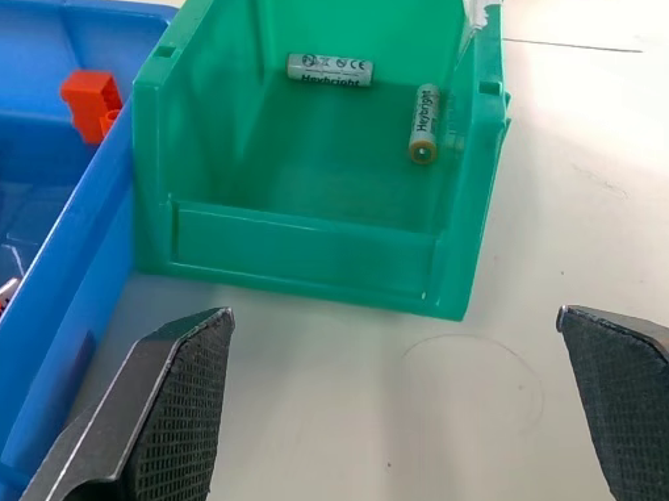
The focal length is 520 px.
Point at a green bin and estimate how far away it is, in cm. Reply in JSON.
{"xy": [302, 250], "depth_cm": 19.8}
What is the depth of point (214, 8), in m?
0.211
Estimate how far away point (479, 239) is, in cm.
19.2
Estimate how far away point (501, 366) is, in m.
0.189
